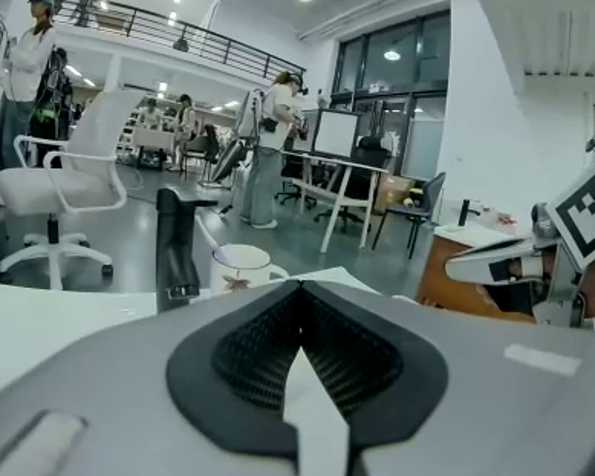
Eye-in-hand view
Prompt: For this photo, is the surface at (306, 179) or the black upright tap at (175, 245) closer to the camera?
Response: black upright tap at (175, 245)

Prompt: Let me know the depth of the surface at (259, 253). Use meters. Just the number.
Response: 0.313

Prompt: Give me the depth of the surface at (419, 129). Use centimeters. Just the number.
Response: 391.3

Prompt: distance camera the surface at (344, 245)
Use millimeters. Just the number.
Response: 2046

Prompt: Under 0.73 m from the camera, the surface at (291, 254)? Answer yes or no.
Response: no

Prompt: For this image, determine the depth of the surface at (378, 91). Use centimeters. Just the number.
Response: 429.6

